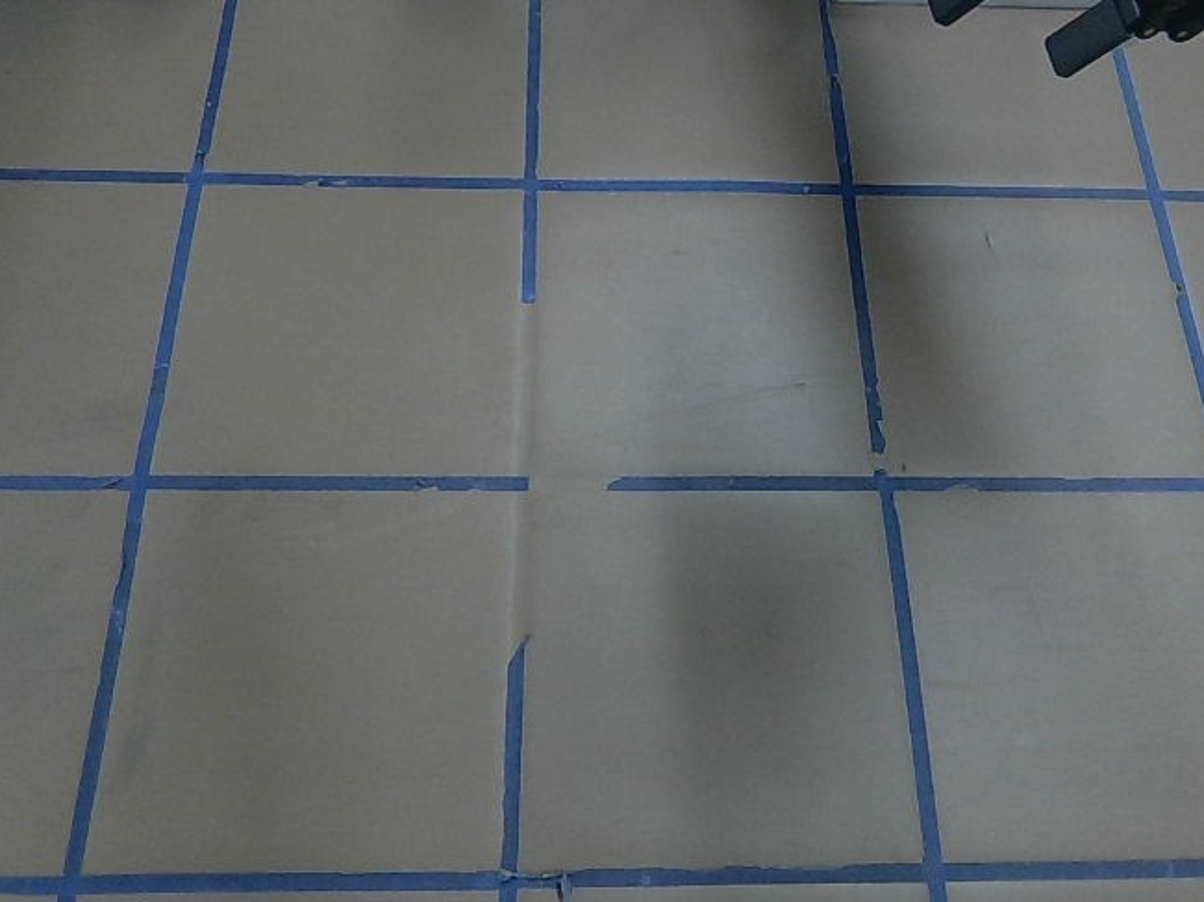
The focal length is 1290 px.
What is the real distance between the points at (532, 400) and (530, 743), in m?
0.224
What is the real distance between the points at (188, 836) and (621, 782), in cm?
25.0
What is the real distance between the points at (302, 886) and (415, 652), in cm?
14.2
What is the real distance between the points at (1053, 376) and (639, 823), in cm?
41.6
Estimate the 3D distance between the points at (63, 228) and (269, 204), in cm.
14.7
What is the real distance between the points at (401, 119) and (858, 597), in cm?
48.8
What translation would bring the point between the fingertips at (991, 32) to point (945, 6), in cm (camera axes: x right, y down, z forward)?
-3.1, -0.3, -4.0
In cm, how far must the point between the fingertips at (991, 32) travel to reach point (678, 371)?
38.2
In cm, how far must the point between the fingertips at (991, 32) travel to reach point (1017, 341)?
38.7
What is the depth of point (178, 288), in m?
0.911
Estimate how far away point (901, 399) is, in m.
0.897
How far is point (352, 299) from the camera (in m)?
0.912
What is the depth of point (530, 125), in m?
0.993
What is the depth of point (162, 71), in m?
1.001
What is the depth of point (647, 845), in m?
0.744
